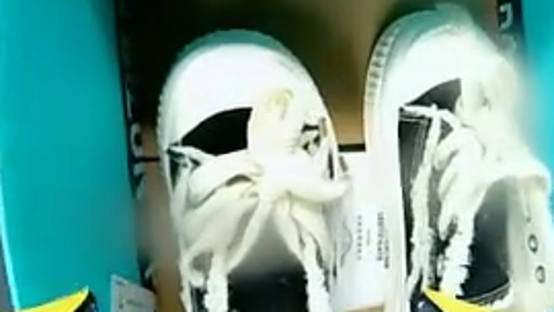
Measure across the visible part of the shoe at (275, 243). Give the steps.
True size ≈ 6.7 cm
Edge pixels: (179, 258), (331, 235)
Apparent size = √((331 - 179)² + (258 - 235)²) = 154 px
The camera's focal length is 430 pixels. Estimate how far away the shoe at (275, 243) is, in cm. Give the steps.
Distance = focal length × true size / apparent size = 430 × 6.7 / 154 = 18.7 cm
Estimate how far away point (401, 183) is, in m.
0.234
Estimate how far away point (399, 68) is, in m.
0.226
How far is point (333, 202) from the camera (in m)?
0.197
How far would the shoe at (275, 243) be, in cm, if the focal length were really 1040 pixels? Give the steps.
Distance = focal length × true size / apparent size = 1040 × 6.7 / 154 = 45.2 cm
